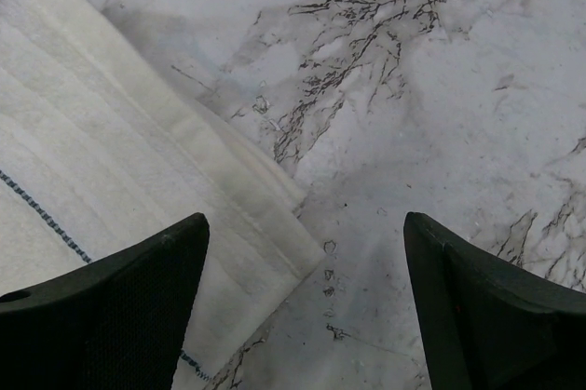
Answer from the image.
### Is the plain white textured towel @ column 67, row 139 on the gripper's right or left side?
left

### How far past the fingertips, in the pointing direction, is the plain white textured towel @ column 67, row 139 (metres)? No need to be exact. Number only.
0.03

